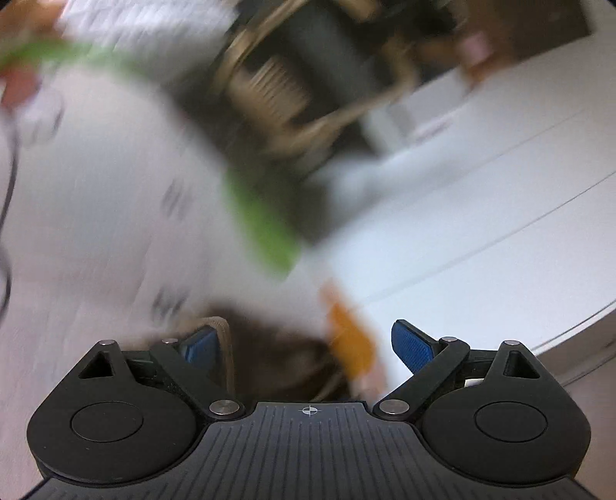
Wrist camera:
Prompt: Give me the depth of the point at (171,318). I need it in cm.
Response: 20.6 centimeters

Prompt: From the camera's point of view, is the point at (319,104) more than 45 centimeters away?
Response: Yes

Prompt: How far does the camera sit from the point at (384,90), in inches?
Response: 29.6 inches

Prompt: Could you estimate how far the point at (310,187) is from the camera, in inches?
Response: 73.9 inches

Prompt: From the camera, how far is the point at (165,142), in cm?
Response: 25.3 centimeters

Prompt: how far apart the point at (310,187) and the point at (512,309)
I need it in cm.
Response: 149.1 centimeters

